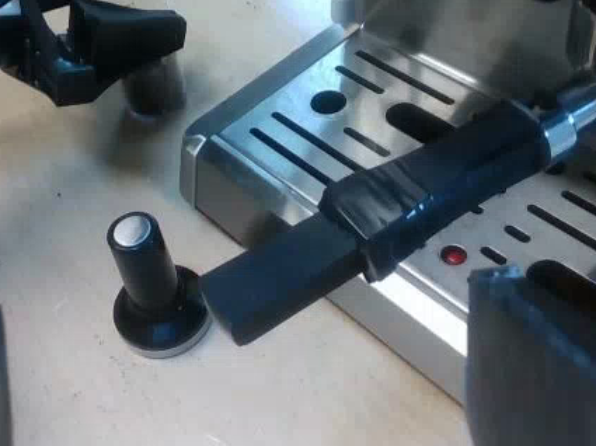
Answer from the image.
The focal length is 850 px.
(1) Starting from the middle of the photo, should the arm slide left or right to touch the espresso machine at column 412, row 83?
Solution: right
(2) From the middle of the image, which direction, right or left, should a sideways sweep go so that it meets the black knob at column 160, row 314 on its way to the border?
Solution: left
